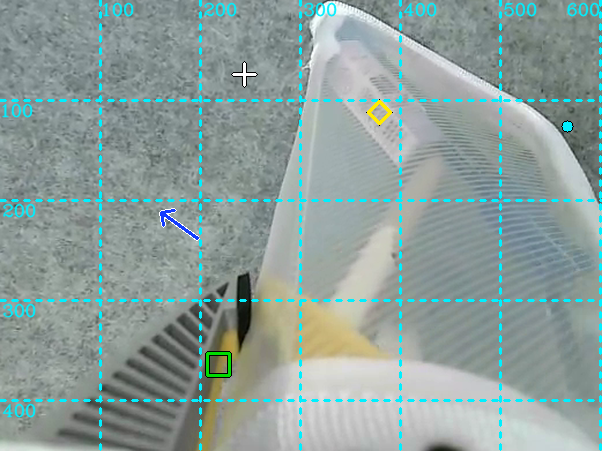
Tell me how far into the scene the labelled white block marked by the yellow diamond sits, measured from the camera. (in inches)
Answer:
Looks like 6.8 inches.
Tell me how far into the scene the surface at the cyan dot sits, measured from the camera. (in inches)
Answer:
The surface at the cyan dot sits about 8.7 inches away.
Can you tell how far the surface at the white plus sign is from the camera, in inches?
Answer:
I'd say 8.2 inches.
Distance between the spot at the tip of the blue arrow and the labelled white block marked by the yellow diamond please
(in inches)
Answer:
Around 3.5 inches, point to point.
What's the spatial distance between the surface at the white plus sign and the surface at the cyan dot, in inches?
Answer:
Straight line: 5.3 inches.
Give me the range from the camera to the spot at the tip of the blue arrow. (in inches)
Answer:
The depth is 7.7 inches.
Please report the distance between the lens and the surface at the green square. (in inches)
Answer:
3.6 inches from the camera.
